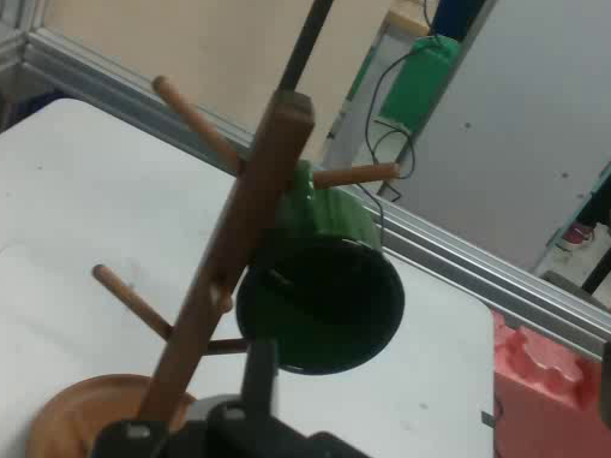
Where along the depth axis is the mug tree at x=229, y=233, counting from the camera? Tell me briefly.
Around 0.390 m.

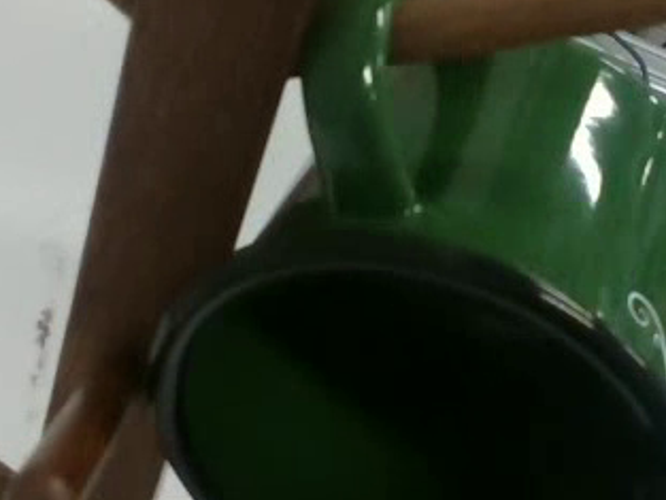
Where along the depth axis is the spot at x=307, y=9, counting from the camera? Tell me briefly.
Around 0.158 m.

